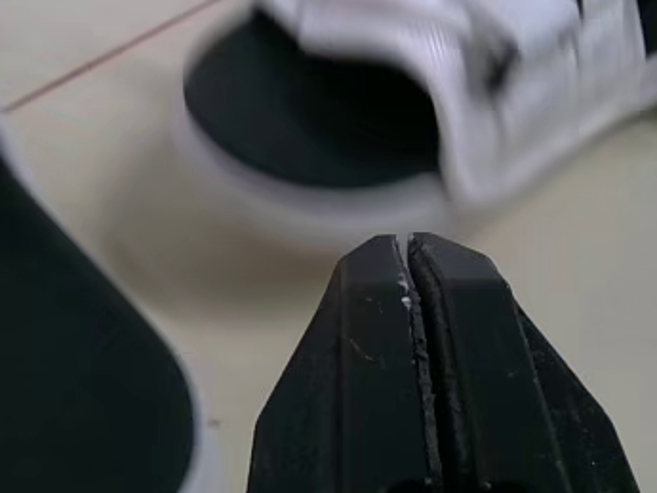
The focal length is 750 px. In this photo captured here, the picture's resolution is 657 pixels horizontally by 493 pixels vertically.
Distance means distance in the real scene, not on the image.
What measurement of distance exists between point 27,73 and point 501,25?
0.597 feet

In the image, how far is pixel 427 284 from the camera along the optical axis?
0.253 ft

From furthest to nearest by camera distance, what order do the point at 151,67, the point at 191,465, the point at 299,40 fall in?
1. the point at 151,67
2. the point at 299,40
3. the point at 191,465

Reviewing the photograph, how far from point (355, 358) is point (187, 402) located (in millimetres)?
91

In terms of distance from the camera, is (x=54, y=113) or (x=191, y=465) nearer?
(x=191, y=465)

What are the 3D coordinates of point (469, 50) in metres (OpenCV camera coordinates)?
(0.033, -0.046, 0.172)

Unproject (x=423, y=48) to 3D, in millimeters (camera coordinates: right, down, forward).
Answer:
(22, -45, 168)

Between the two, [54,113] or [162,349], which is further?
[54,113]

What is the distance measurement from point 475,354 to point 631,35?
18.0cm

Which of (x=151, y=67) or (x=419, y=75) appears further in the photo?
(x=151, y=67)

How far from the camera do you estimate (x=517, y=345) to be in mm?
69

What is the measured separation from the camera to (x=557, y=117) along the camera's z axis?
0.199 m

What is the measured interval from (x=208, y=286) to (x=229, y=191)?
0.027 metres

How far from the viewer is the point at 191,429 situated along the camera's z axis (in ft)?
0.477

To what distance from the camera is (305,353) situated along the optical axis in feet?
0.238

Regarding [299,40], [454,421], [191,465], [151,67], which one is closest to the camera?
[454,421]

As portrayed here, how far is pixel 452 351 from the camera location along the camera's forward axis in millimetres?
68

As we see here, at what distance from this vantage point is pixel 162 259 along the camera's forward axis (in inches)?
7.86

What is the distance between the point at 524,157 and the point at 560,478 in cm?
14.7

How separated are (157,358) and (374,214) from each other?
0.191ft

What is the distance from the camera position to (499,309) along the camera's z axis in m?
0.073

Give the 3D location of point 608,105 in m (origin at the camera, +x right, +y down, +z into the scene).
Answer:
(0.086, -0.043, 0.226)

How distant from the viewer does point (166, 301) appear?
0.618ft
